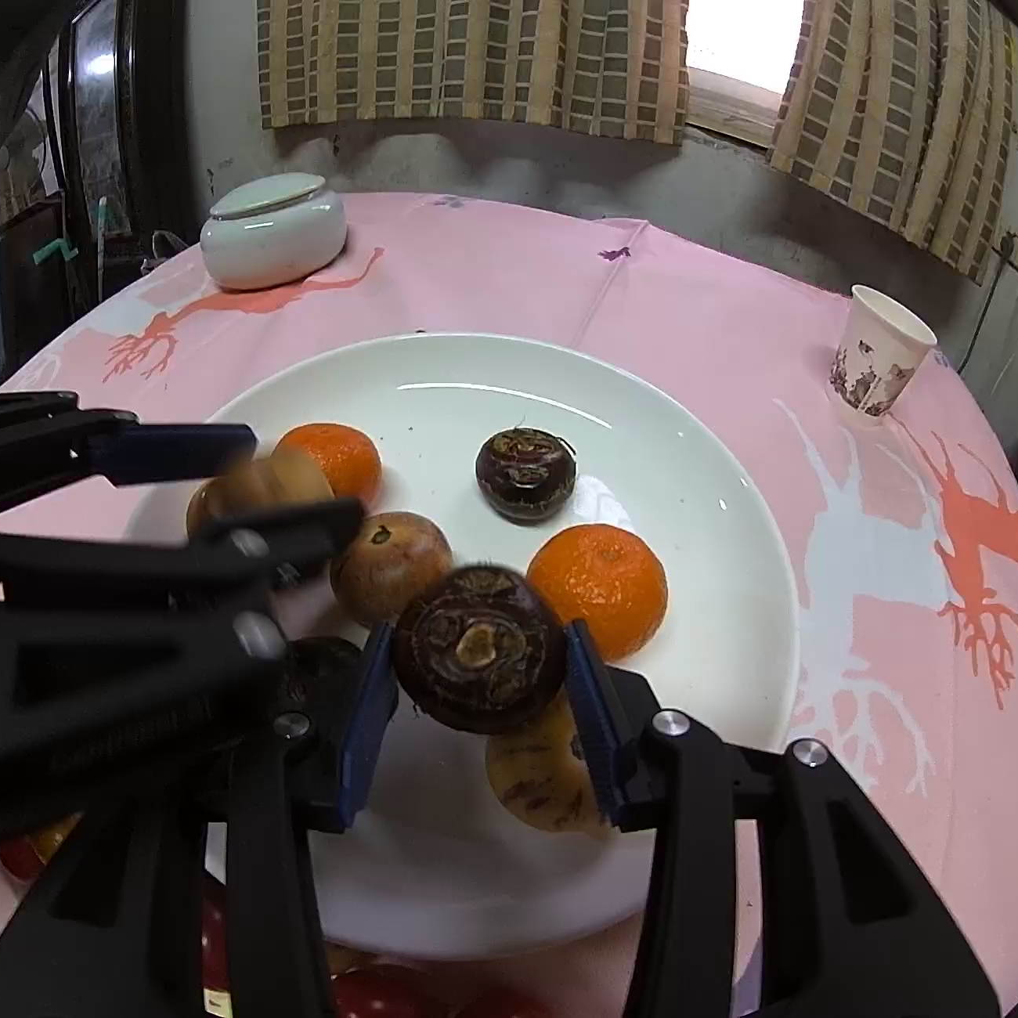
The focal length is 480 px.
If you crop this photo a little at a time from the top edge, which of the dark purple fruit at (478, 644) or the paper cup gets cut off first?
the paper cup
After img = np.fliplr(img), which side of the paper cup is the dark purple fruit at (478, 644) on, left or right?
right
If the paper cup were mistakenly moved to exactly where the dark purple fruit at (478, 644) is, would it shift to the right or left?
left
